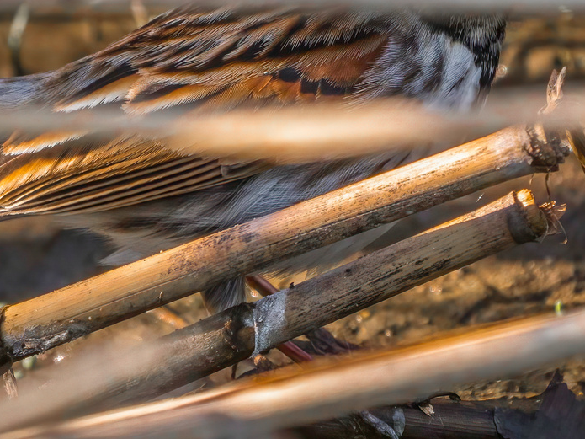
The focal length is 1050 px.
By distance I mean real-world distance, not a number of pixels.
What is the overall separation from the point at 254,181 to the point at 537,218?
116cm

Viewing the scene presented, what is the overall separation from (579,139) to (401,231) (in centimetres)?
223

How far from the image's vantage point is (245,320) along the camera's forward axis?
2.65 m

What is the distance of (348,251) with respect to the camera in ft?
11.2

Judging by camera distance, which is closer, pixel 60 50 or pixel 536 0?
pixel 536 0

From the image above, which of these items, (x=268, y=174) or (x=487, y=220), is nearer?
(x=487, y=220)

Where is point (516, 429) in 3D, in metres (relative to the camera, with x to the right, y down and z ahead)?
(0.65, 0.61, 3.11)

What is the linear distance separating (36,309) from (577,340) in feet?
4.17

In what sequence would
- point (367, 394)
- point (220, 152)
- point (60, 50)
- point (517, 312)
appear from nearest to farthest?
point (367, 394) → point (220, 152) → point (517, 312) → point (60, 50)

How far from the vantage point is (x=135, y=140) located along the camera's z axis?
3.42 metres

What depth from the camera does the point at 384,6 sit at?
7.06ft

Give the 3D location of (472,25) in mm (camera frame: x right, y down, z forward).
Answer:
(605, -654, 3597)

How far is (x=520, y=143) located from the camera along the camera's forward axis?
7.57 feet

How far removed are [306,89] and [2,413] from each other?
5.78ft

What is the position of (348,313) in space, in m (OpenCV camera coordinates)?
(0.13, 0.23, 2.59)

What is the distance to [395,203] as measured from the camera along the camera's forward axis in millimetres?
2485

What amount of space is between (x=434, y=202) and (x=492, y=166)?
0.60 feet

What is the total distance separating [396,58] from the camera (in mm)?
3475

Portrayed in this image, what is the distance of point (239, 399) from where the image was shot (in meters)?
2.02

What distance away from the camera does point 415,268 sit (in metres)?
2.58

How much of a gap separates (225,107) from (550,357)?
1649mm

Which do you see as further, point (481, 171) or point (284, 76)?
point (284, 76)

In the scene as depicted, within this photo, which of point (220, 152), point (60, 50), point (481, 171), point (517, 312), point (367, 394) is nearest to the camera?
point (367, 394)
